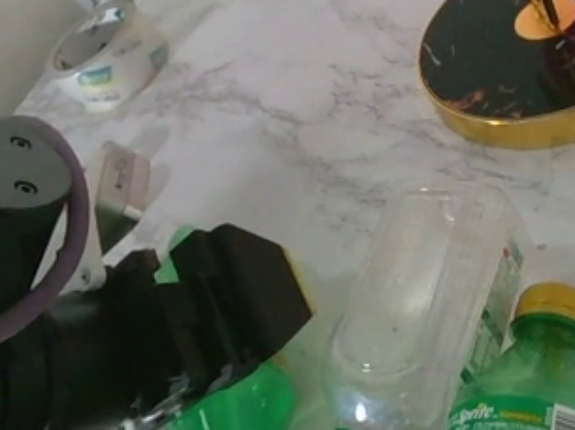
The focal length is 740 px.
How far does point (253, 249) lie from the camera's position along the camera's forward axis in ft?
1.021

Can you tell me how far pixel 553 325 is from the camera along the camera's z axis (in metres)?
0.286

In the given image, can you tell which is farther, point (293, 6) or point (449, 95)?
point (293, 6)

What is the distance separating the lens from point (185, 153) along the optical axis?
1.796 feet

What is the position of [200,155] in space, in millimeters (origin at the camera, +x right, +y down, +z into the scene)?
(-62, -43, 535)

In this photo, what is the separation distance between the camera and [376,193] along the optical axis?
0.420 metres

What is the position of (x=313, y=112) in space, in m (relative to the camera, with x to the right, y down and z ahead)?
(0.018, -0.069, 0.496)

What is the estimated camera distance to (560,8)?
39.9 centimetres

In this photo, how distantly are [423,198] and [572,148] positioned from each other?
0.091 m

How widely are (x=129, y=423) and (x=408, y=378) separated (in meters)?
0.108

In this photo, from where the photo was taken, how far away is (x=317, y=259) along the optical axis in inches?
16.27

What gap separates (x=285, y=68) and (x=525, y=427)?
1.184 feet

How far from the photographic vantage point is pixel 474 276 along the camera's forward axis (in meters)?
0.302

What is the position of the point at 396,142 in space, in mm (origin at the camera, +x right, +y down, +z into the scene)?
(64, -43, 436)

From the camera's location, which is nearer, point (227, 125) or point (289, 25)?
point (227, 125)

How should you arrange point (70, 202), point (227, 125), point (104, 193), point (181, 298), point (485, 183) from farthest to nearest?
point (227, 125) → point (485, 183) → point (104, 193) → point (181, 298) → point (70, 202)

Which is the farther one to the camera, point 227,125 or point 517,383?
point 227,125

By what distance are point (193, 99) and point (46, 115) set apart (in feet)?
0.658

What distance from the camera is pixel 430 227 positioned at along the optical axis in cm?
32.0

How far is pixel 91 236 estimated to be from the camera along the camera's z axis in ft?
0.941

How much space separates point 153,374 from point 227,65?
0.363 meters

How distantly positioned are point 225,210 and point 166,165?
0.299 ft

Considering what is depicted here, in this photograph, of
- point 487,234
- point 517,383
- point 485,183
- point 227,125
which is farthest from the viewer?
point 227,125
